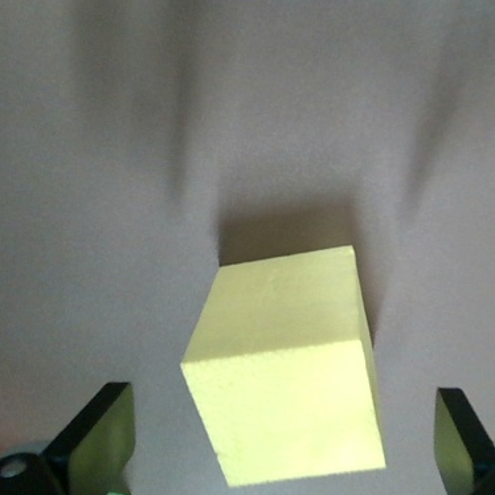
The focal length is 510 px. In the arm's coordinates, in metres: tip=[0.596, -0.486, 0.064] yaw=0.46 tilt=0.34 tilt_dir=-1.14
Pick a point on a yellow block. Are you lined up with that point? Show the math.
Yellow block: at (277, 365)
Spot straight below the gripper: (286, 408)
Gap right in the image ~ -0.003 m
Gap up in the image ~ 0.017 m
Image right, in the arm's axes = (cos(yaw), sin(yaw)) = (cos(0.46), sin(0.46)) = (0.896, 0.444)
Image up, in the arm's axes = (-sin(yaw), cos(yaw)) = (-0.444, 0.896)
Move = gap right * image right + gap up * image up = -0.003 * (0.896, 0.444) + 0.017 * (-0.444, 0.896) = (-0.010, 0.014) m
Goal = tip + move = (0.596, -0.486) + (-0.010, 0.014) = (0.586, -0.472) m
Length of the move = sqrt((-0.010)**2 + 0.014**2) = 0.017 m
Lined up (within 0.02 m)? 0.017 < 0.02, so yes
